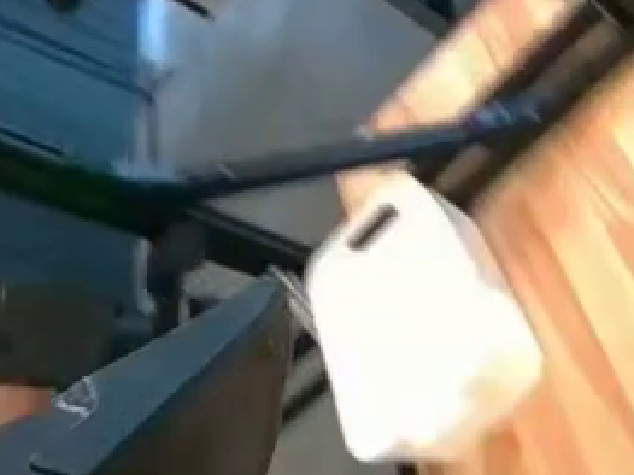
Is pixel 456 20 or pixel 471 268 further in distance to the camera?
pixel 456 20

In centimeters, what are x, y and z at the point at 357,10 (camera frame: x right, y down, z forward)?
(13.8, -74.4, 255.8)

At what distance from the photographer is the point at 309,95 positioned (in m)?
2.621

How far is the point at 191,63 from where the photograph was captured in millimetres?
3568

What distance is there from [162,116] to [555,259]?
10.450ft

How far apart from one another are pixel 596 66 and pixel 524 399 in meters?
0.262

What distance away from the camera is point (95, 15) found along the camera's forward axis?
3.747 m

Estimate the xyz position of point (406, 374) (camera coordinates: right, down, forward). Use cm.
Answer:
(7.0, 10.5, 60.8)

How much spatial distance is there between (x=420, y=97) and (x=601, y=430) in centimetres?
39.9

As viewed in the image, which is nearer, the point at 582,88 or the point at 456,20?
the point at 582,88

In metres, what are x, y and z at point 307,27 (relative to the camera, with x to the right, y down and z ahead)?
(-0.027, -0.748, 2.810)

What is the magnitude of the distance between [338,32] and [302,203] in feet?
6.616

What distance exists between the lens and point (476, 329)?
1.788ft

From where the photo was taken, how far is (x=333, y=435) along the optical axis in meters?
2.013

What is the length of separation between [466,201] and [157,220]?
0.253m

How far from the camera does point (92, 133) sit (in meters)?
3.540

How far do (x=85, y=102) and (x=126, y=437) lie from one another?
144.83 inches

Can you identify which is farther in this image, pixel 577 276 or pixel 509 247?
pixel 509 247

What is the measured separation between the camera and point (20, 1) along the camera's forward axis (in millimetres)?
3560

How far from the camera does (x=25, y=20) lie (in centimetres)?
353.8

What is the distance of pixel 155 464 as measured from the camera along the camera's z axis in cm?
7.3

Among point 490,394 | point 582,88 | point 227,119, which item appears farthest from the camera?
point 227,119

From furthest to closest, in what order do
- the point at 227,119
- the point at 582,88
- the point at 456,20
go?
the point at 227,119, the point at 456,20, the point at 582,88
